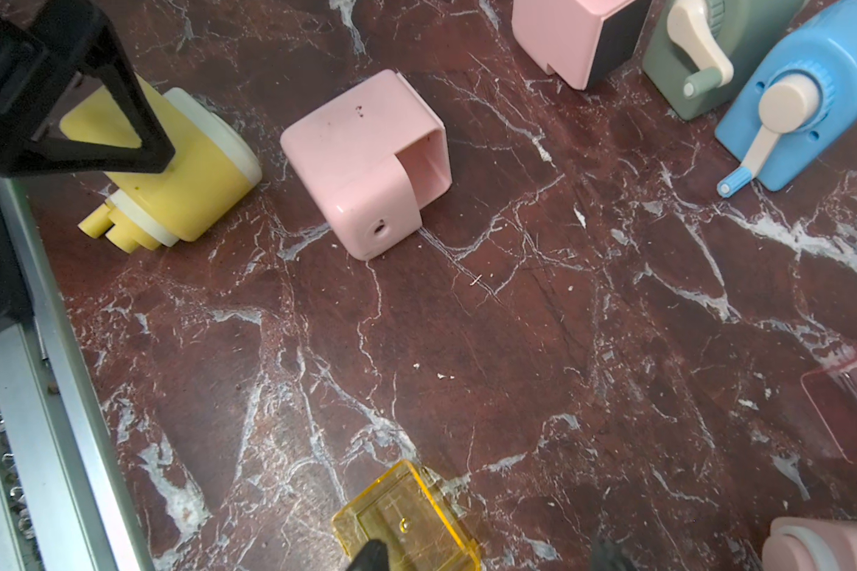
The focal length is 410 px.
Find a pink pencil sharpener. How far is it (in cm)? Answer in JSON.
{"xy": [580, 8], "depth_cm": 23.8}
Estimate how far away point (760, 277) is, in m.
0.258
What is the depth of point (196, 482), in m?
0.220
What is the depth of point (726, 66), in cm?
22.6
